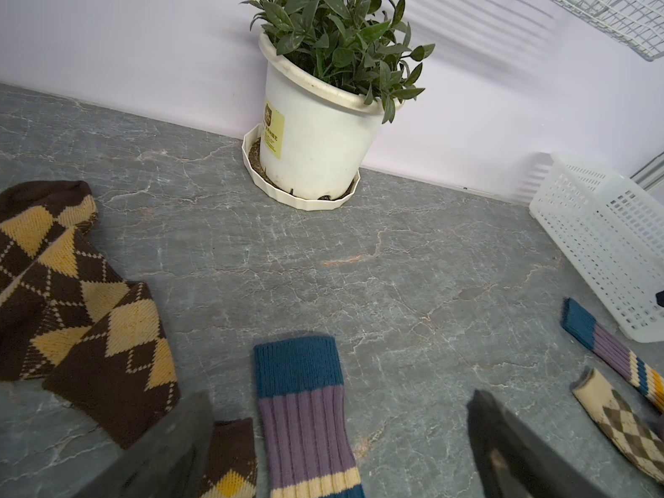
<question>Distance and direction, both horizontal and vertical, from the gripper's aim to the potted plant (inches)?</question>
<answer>0 inches right, 4 inches up</answer>
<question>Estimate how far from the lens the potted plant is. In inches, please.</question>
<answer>~10 inches</answer>
